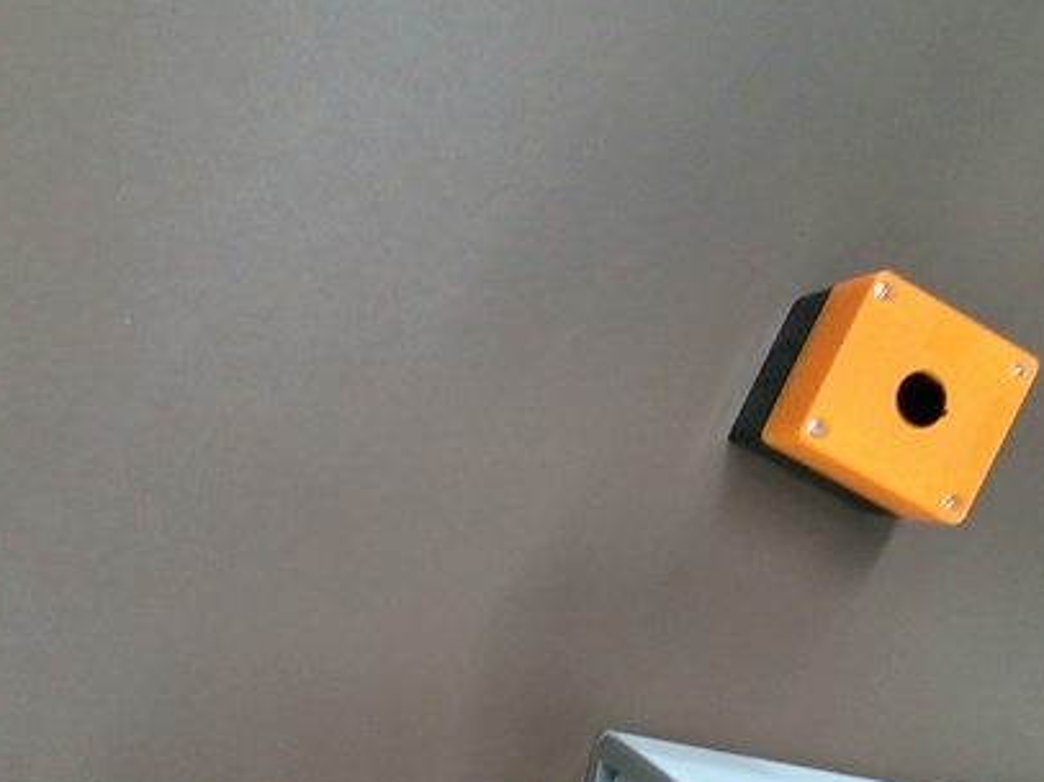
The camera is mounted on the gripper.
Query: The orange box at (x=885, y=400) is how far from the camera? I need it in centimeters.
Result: 37.7 centimeters
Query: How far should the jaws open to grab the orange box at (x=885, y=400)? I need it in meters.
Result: 0.085 meters
